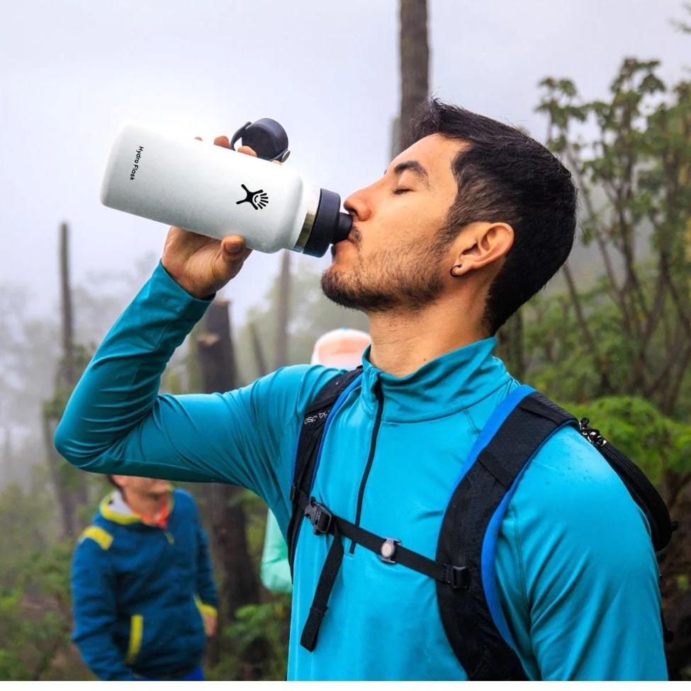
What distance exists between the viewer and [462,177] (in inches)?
76.6

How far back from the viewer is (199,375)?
10.1 meters

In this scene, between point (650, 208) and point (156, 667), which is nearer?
point (156, 667)

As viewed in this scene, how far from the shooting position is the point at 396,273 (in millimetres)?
1862

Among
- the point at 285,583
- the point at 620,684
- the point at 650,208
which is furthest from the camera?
the point at 650,208

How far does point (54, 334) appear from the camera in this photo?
3133 centimetres

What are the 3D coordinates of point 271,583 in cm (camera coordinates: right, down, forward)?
(-36, 114, 383)

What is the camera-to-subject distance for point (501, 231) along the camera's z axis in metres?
1.93

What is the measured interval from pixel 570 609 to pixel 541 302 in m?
5.76

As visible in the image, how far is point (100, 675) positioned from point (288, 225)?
284cm

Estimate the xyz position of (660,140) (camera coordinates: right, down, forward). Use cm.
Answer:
(245, -159, 623)

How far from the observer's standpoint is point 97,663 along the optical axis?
12.3 feet

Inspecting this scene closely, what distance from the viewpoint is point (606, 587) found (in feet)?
4.71

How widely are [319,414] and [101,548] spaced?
7.82 ft

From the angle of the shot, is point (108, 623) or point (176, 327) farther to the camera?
point (108, 623)

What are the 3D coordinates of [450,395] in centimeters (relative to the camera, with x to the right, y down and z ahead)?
(24, 11, 181)

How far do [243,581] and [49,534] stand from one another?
33.0ft

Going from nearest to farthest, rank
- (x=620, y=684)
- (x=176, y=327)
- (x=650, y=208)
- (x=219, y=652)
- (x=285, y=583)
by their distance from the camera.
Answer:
1. (x=620, y=684)
2. (x=176, y=327)
3. (x=285, y=583)
4. (x=650, y=208)
5. (x=219, y=652)

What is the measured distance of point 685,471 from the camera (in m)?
4.07

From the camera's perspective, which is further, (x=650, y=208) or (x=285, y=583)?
(x=650, y=208)

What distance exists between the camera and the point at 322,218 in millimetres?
1866

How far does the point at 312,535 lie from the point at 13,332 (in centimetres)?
3079

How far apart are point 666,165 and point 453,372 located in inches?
210
